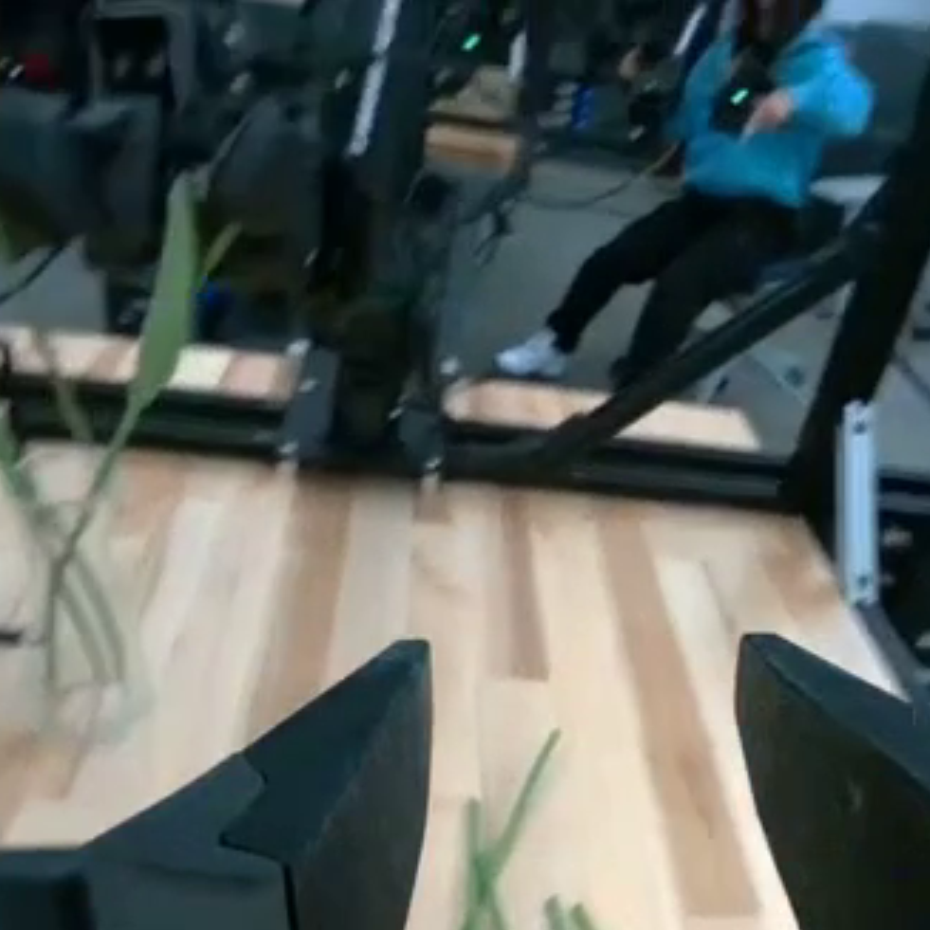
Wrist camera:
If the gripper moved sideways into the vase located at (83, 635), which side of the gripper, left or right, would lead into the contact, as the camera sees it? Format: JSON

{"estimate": "left"}

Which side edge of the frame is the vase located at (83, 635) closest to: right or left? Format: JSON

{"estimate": "left"}

